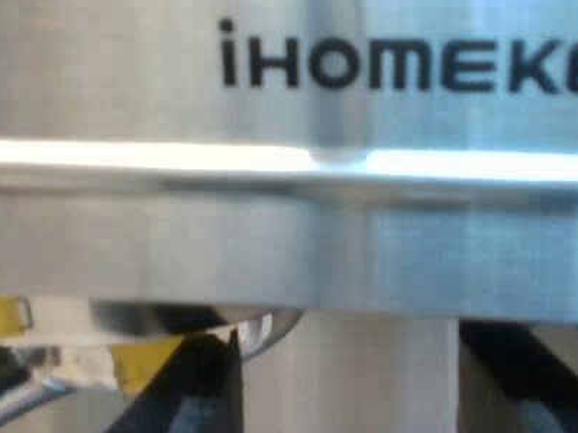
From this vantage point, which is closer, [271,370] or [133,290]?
[133,290]

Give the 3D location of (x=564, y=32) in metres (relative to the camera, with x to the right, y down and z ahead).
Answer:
(0.025, -0.017, 0.080)

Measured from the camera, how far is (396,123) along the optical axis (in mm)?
84

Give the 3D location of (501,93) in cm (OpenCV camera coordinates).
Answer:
(2.0, -1.2, 8.1)

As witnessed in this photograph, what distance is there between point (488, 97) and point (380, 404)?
148 mm

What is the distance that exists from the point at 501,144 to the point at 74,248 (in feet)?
0.147

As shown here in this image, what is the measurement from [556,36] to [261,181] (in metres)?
0.031

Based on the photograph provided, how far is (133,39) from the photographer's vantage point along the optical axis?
3.21 inches

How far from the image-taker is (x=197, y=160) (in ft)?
0.279

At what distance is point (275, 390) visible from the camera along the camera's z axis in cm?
22.2

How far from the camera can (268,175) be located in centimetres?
8.4

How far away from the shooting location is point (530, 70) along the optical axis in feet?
0.263

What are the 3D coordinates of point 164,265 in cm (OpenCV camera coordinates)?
(-1.3, 0.5, 9.1)

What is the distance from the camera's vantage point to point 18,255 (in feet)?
0.308

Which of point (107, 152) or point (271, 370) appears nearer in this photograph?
point (107, 152)

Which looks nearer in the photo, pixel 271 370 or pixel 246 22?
pixel 246 22

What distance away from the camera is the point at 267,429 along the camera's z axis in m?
0.226

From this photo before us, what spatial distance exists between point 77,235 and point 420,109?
0.037 meters

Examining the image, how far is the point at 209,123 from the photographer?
8.4 cm

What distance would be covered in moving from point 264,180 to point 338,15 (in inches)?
0.69
